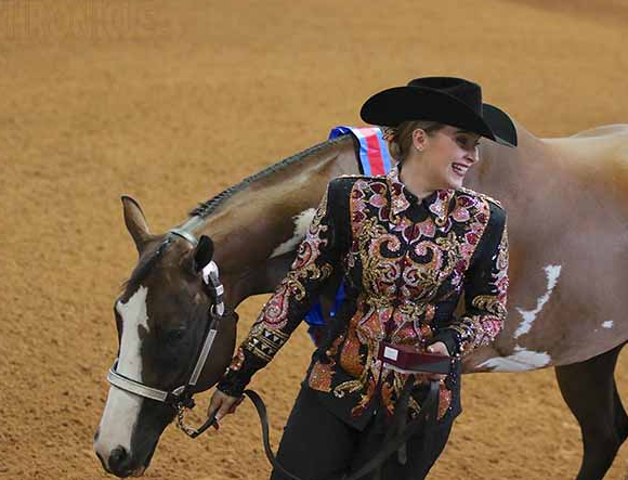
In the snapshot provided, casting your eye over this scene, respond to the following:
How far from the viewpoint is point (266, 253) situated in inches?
268

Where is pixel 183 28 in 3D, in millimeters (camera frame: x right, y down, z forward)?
(-2027, -3281, 29249)

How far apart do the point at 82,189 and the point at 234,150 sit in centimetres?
323

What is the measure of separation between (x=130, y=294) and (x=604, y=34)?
31059 millimetres

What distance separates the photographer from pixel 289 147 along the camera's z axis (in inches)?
810

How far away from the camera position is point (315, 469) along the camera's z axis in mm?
5813

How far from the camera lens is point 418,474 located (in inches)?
235

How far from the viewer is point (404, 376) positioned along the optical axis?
579 cm

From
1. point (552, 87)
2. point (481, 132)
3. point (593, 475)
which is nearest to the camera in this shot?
point (481, 132)

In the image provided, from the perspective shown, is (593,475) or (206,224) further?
(593,475)

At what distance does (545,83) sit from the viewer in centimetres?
2844

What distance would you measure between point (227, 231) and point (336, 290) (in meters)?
0.44

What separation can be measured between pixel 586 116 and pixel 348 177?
20.1 meters

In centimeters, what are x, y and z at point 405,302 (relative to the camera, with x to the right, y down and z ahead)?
(28, 19, 570)

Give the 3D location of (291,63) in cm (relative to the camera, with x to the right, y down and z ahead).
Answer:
(-32, -254, 2712)

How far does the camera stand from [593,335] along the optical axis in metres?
7.98

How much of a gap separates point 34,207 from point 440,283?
1093cm

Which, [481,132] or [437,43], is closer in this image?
[481,132]

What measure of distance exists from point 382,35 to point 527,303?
79.1 feet

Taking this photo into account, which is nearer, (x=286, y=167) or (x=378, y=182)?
(x=378, y=182)

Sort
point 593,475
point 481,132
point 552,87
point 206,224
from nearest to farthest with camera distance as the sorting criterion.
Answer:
point 481,132, point 206,224, point 593,475, point 552,87

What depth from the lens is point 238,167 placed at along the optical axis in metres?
19.1

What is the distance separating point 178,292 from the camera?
6.09 meters
